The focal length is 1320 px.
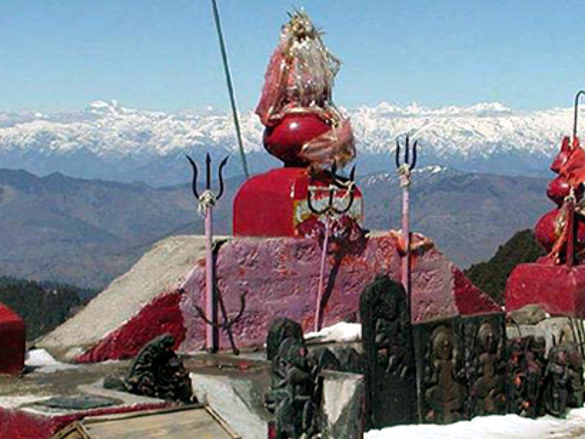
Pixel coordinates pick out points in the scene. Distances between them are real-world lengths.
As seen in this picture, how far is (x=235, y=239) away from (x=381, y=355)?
154 centimetres

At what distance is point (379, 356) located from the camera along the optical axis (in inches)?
397

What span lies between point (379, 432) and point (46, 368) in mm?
2588

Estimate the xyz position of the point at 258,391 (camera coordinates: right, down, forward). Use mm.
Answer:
(-220, 1100, 8413)

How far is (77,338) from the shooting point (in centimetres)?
1007

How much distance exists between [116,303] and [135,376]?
250 cm

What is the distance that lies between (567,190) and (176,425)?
7420 millimetres

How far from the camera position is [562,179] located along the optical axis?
13.5 m

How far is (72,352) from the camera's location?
9738 millimetres

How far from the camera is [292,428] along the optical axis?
808 cm

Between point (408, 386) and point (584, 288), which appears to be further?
point (584, 288)

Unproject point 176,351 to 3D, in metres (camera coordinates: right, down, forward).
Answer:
(-0.90, 1.02, 10.21)

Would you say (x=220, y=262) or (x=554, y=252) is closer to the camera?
(x=220, y=262)

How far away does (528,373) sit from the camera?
11.2m

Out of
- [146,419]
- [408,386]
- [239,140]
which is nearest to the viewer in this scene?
[146,419]

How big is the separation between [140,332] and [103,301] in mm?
851

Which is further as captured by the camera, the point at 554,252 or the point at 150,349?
the point at 554,252

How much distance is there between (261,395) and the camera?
839 centimetres

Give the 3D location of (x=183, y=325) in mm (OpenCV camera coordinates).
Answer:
(-847, 825, 10241)

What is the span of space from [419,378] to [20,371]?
3.28m

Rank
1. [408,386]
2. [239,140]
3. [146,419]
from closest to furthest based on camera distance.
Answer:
[146,419] → [408,386] → [239,140]

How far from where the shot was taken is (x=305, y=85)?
1160 cm

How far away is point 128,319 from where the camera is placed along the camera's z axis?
392 inches
